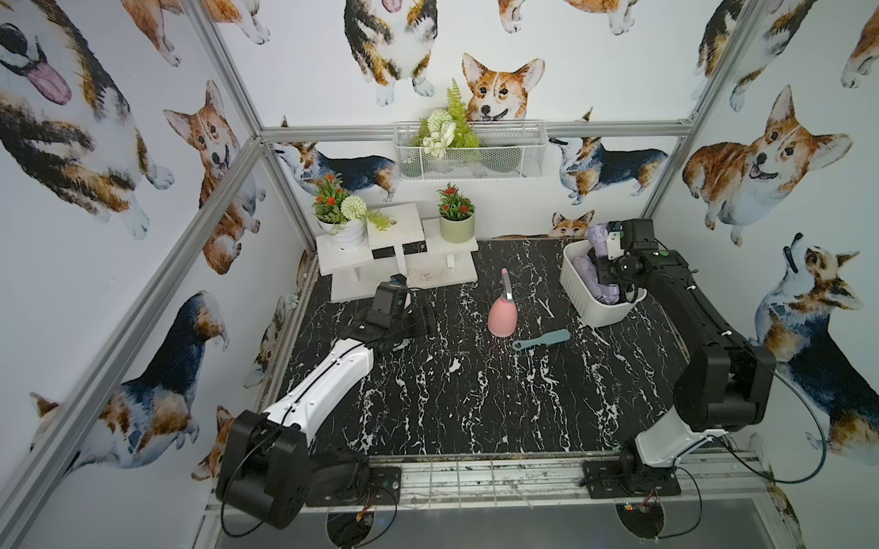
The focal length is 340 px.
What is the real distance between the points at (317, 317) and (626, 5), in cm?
112.9
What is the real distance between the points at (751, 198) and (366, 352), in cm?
92.2
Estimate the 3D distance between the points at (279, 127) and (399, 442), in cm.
88.3
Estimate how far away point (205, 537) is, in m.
0.702
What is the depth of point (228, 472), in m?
0.419
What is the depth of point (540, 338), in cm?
98.4
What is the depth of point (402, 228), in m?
0.946
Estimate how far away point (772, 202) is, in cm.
74.7
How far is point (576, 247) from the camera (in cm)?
104.7
